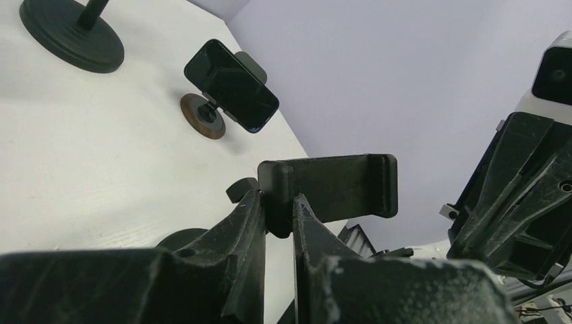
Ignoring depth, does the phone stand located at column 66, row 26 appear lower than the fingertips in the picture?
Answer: No.
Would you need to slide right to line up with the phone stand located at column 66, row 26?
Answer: No.
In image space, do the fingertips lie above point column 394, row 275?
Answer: Yes.
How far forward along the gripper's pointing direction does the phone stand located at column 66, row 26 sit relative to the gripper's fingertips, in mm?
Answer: 267
